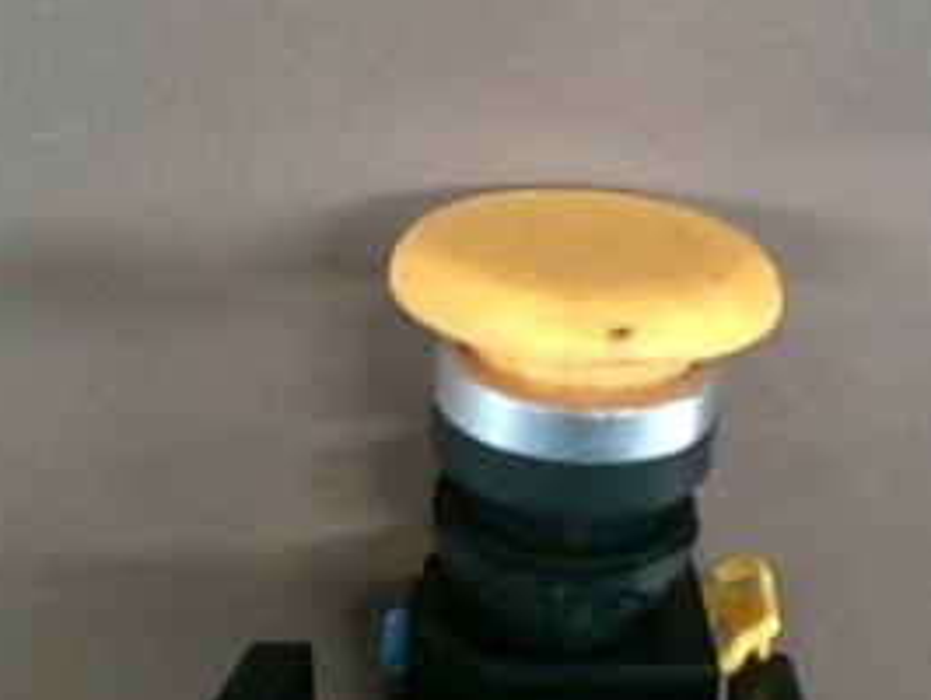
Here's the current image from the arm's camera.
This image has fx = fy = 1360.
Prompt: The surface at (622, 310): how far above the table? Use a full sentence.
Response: The surface at (622, 310) is 3.4 centimeters above the table.

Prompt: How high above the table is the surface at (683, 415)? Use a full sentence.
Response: The surface at (683, 415) is 2.9 centimeters above the table.

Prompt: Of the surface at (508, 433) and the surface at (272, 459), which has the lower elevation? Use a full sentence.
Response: Of the surface at (508, 433) and the surface at (272, 459), the surface at (272, 459) is lower.

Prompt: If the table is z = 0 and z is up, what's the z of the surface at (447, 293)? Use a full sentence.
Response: The surface at (447, 293) is 2.8 centimeters above the table.

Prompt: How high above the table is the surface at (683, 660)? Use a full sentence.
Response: The surface at (683, 660) is 2.9 centimeters above the table.

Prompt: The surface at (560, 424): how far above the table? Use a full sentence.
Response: The surface at (560, 424) is 3.2 centimeters above the table.

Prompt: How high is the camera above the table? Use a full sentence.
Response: The lens's height over the table is 14.6 centimeters.

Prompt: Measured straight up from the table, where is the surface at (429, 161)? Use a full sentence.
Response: The surface at (429, 161) is 0.0 centimeters above the table.

